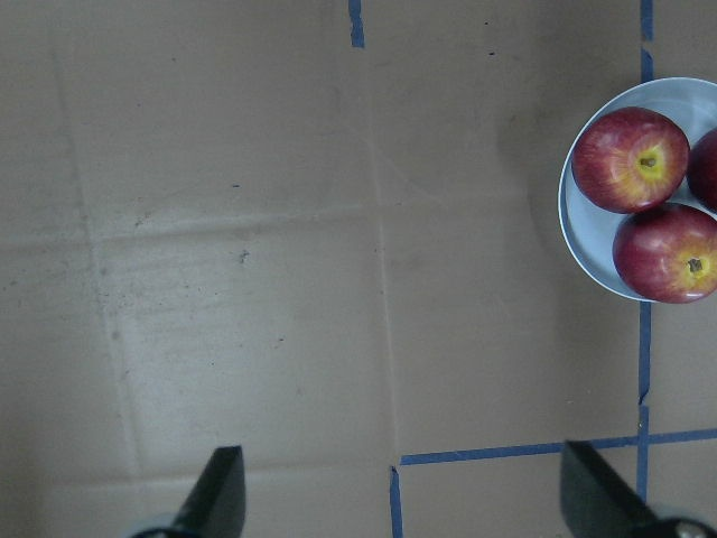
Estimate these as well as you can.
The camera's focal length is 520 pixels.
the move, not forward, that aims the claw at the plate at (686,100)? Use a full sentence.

Move 10 inches right and 7 inches up to align with the plate.

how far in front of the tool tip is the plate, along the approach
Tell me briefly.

About 11 inches.

